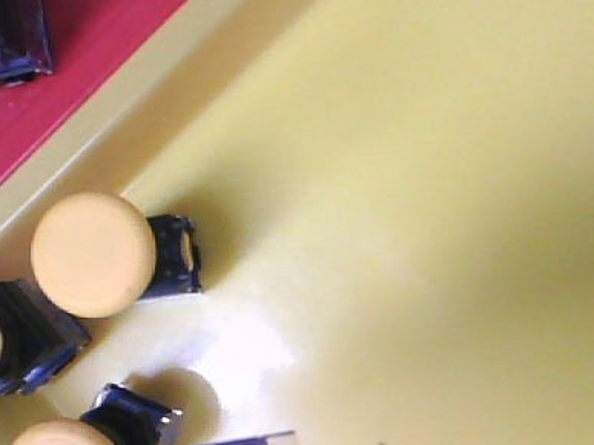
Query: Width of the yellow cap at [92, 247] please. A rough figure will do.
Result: 4 centimeters.
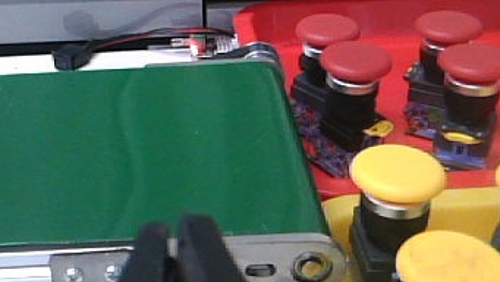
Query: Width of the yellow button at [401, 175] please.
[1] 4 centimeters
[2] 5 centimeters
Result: 1
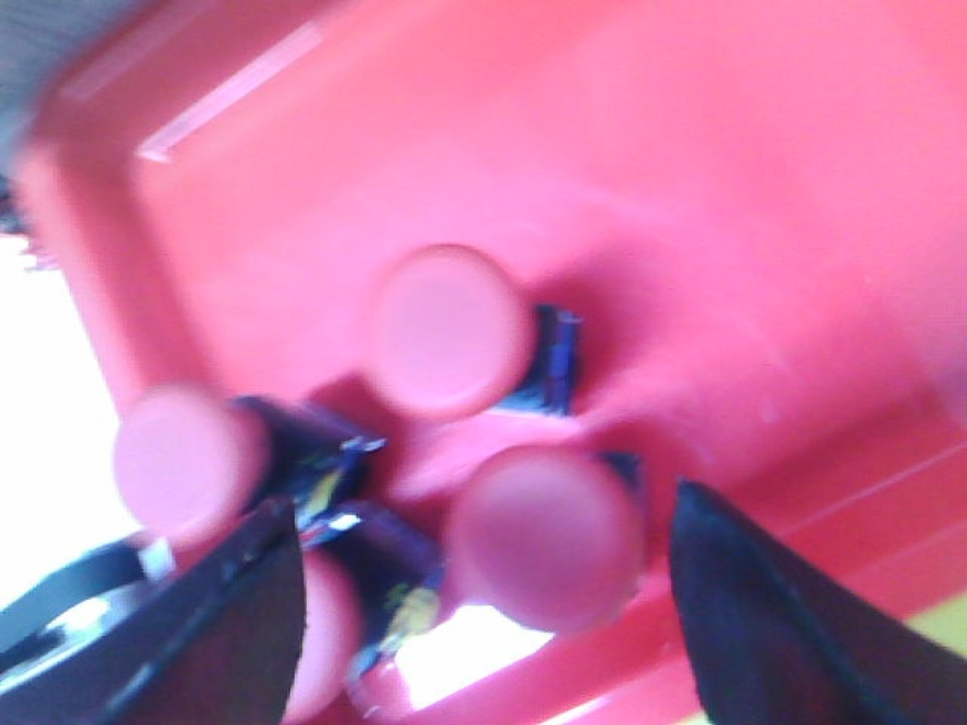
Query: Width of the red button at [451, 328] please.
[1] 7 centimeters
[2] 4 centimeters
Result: 2
